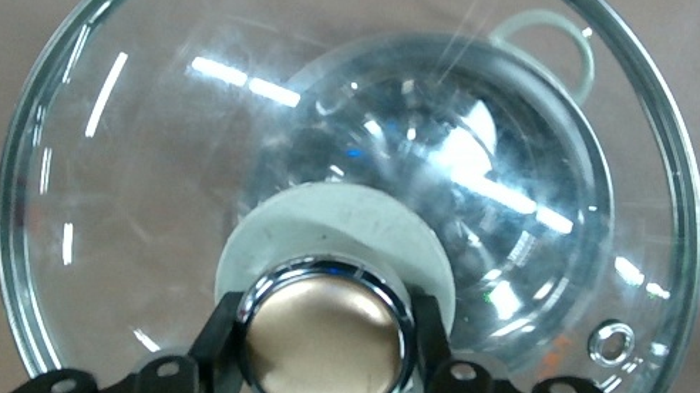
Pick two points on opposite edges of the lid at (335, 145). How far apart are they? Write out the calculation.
Actual size ~ 24.0 cm
Edges: (11, 124), (696, 169)
Apparent size = sqrt((696 - 11)**2 + (169 - 124)**2) = 686 px
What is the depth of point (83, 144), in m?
0.216
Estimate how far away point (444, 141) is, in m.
0.277
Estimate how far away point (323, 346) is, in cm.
13.6
